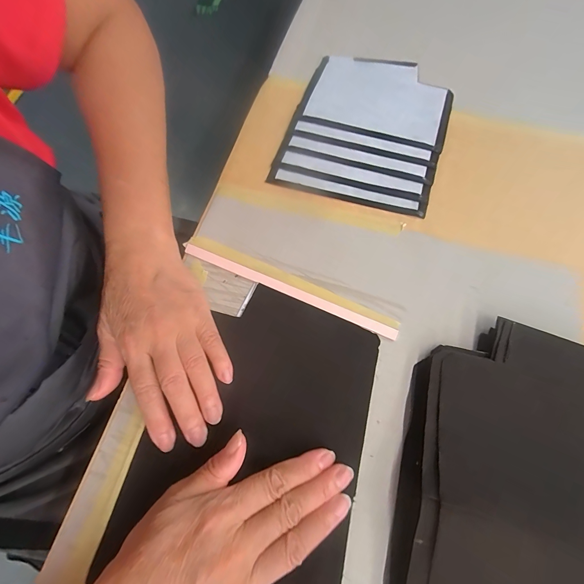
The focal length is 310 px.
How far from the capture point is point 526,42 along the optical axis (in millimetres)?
663

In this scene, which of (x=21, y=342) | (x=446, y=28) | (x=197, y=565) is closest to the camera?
(x=197, y=565)

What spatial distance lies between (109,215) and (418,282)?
282mm

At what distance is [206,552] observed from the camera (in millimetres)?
187

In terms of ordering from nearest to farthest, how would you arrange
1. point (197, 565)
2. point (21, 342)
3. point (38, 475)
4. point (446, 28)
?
point (197, 565), point (21, 342), point (38, 475), point (446, 28)

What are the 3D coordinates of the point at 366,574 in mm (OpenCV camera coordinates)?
(52, 198, 216)

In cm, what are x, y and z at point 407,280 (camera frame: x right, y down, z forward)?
(11.0, -1.1, 29.3)

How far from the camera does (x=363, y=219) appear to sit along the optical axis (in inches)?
12.56

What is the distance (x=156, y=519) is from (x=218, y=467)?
4.7 cm

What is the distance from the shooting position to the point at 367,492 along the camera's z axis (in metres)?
0.23

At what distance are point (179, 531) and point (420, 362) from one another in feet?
0.70

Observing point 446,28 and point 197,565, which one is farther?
point 446,28

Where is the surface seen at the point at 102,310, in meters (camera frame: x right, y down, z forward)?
(-0.157, 0.016, 0.256)

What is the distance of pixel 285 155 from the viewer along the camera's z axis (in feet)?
1.13

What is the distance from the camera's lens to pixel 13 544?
0.30 metres

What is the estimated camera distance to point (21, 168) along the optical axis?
0.20 m

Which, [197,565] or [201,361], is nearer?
[197,565]

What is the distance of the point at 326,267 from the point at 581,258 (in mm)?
276

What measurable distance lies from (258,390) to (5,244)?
0.939 ft

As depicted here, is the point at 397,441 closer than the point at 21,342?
No

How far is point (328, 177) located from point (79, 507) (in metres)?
0.36

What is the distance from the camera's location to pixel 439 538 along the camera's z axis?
20.5cm

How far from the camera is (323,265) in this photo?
0.993 feet
